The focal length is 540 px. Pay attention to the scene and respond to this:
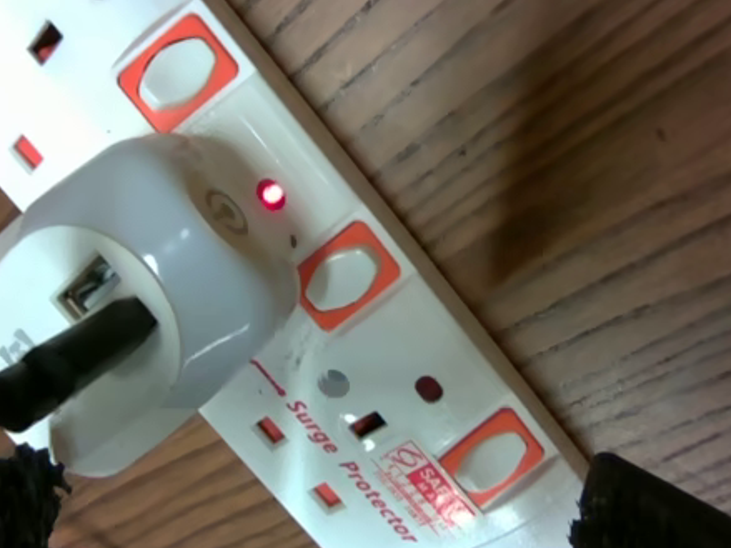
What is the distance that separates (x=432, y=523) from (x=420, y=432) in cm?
2.6

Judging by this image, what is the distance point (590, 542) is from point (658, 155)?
0.267ft

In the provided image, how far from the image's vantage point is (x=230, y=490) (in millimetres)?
176

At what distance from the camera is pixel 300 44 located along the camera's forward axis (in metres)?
0.126

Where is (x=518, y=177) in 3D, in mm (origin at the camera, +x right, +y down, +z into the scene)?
(35, -22, 129)

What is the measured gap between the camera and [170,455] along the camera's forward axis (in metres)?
0.176

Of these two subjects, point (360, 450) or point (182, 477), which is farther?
point (182, 477)

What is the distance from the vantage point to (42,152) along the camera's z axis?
0.119 meters

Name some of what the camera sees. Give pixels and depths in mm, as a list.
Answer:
- red light (273, 195): 113 mm
- socket (362, 407): 125 mm
- white adapter (165, 267): 85 mm

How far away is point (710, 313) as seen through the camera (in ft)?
0.435

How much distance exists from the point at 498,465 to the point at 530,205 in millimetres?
61

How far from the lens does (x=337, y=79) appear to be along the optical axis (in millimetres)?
128

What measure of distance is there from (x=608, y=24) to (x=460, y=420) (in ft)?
0.296

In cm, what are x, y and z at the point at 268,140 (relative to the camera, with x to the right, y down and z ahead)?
(-2.0, -2.8, 11.2)

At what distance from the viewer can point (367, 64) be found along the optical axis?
126 mm

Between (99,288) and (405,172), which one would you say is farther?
(405,172)

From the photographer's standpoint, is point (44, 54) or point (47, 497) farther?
point (44, 54)

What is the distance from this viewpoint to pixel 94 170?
8.8cm
